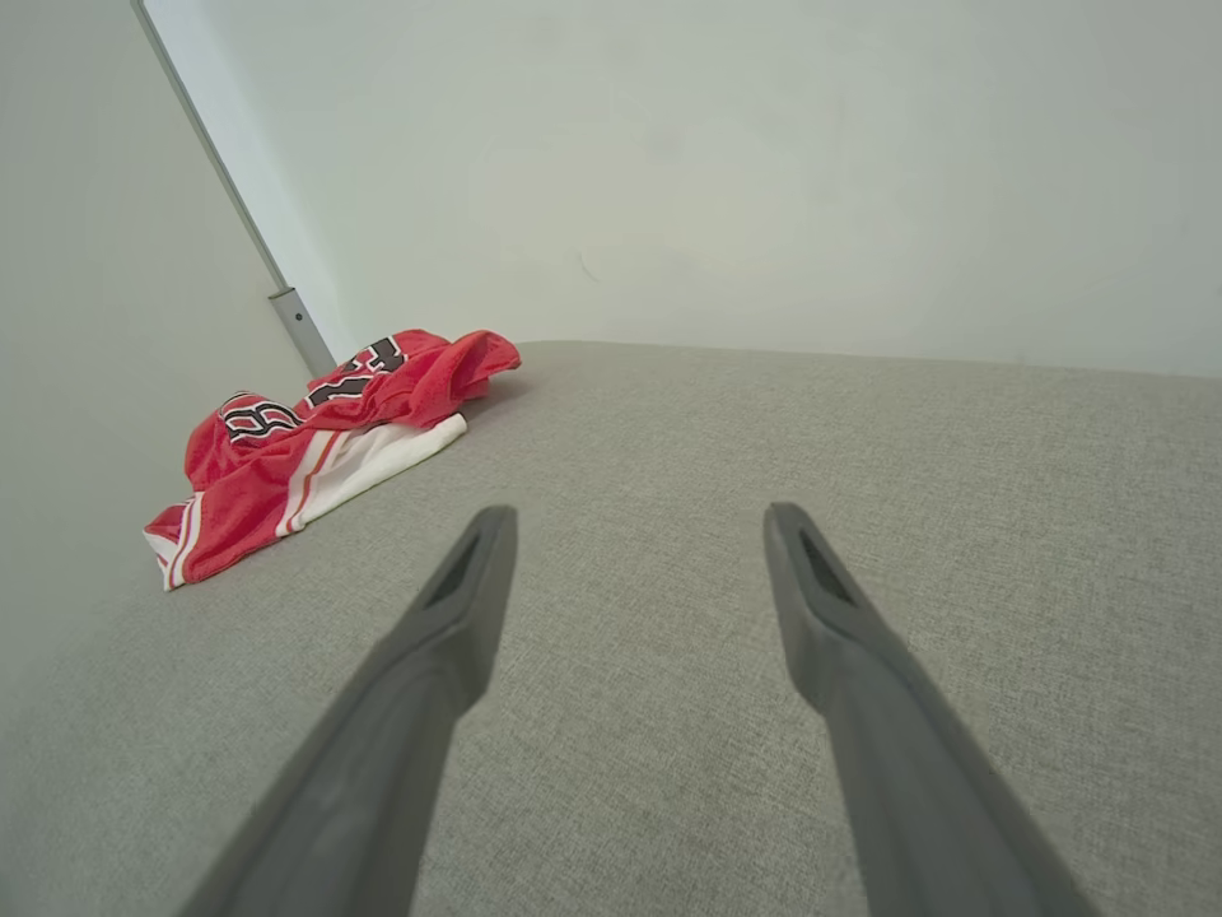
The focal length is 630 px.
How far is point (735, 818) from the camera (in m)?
0.17
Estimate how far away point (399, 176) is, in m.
0.80
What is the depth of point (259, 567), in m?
0.34
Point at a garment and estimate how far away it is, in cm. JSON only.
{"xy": [308, 446], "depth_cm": 37.5}
